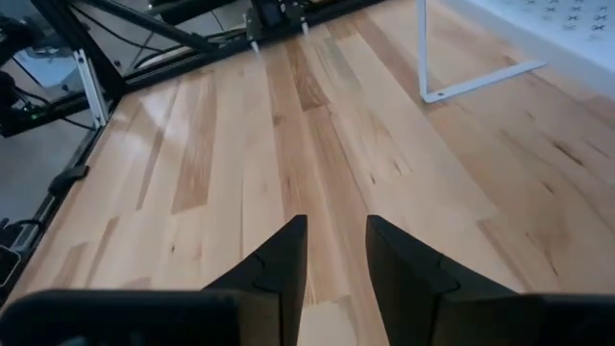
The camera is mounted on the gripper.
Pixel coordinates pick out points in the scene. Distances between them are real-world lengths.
- What's the as-the-crow-flies distance from pixel (x=185, y=62) to pixel (x=357, y=30)? Reply in plain English.
- The distance separating pixel (x=185, y=62) and pixel (x=357, y=30) is roughly 35.0 cm.
- If you stretched a string from pixel (x=326, y=170) straight to pixel (x=440, y=79), how long would it be? Reply in plain English.
- The estimated distance from pixel (x=440, y=79) to pixel (x=326, y=170) is 19.3 cm.
- Estimate, in the real 3D scene, the distance from pixel (x=240, y=131) to pixel (x=233, y=139). Reply in plain English.
- In the real scene, pixel (x=240, y=131) and pixel (x=233, y=139) are separated by 1.8 cm, point to point.
- Pixel (x=326, y=170) or pixel (x=357, y=30): which one is farther away from the camera? Reply in plain English.
- From the camera's viewpoint, the farther of pixel (x=326, y=170) and pixel (x=357, y=30) is pixel (x=357, y=30).
- Which is nearer in depth, pixel (x=185, y=62) or pixel (x=233, y=139)? Reply in plain English.
- For pixel (x=185, y=62) versus pixel (x=233, y=139), closer to the camera is pixel (x=233, y=139).
- I want to know how far pixel (x=179, y=71) is from the camera. Reply in plain English.
- Pixel (x=179, y=71) has a depth from the camera of 64.7 cm.
- Please tell me the depth of pixel (x=440, y=79) as seen from the camera. Reply in plain English.
- Seen from the camera, pixel (x=440, y=79) lies at a depth of 38.8 cm.
